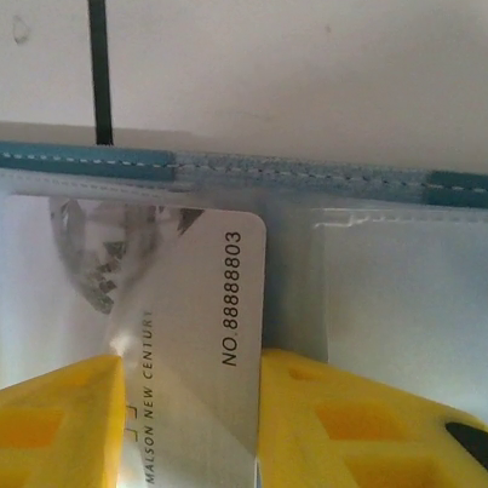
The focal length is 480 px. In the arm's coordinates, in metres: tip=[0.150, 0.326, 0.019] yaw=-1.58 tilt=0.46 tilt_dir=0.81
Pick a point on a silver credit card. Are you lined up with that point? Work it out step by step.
Silver credit card: pixel (187, 271)
Spot straight below the gripper: (184, 379)
Offset right in the image ≈ 0.001 m
Offset up in the image ≈ 0.023 m
Image right, in the arm's axes = (cos(yaw), sin(yaw)) = (cos(-1.58), sin(-1.58)) = (-0.009, -1.000)
Image up, in the arm's axes = (-sin(yaw), cos(yaw)) = (1.000, -0.009)
Move = offset right × image right + offset up × image up = 0.001 × (-0.009, -1.000) + 0.023 × (1.000, -0.009) = (0.023, -0.001) m
Goal = tip + move = (0.150, 0.326) + (0.023, -0.001) = (0.173, 0.325) m
Length of the move = √(0.023² + (-0.001)²) = 0.023 m
Lined up (within 0.02 m)? 0.023 ≥ 0.02, so no
